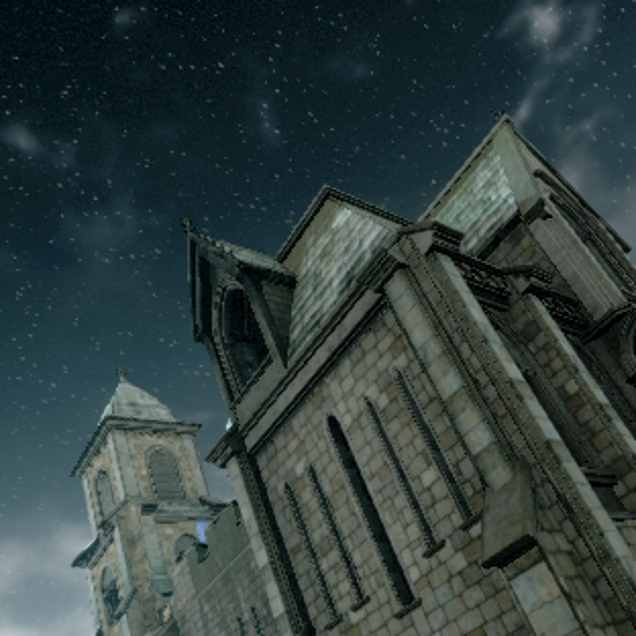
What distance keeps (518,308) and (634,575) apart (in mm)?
7292

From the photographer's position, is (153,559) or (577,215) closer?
(577,215)

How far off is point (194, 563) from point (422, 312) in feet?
55.4

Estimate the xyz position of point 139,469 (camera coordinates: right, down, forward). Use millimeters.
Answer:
(-9663, 8323, 34884)

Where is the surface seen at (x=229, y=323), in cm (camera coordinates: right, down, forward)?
(-254, 26, 1927)

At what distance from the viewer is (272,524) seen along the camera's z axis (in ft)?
49.7

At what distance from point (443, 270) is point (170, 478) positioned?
27148mm

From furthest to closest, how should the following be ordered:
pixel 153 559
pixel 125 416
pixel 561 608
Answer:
1. pixel 125 416
2. pixel 153 559
3. pixel 561 608

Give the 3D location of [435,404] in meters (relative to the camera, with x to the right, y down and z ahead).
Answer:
(2.23, 1.68, 12.23)

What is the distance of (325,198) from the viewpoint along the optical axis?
20.2m

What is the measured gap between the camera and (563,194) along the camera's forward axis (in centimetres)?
2240

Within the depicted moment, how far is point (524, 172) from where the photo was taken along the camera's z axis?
66.8 feet

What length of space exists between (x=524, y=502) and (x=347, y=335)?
19.8 ft

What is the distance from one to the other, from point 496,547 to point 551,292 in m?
9.22

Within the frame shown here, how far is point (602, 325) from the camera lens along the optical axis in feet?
54.9

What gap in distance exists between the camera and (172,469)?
1424 inches

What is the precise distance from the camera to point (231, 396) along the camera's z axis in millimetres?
17575

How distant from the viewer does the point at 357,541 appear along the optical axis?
42.9 ft

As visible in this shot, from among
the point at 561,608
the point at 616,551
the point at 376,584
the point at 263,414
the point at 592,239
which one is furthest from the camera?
the point at 592,239

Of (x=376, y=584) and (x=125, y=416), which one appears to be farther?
(x=125, y=416)

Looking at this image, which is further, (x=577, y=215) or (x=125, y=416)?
(x=125, y=416)

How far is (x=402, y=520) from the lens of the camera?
1224 centimetres

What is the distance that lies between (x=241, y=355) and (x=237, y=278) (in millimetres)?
2469
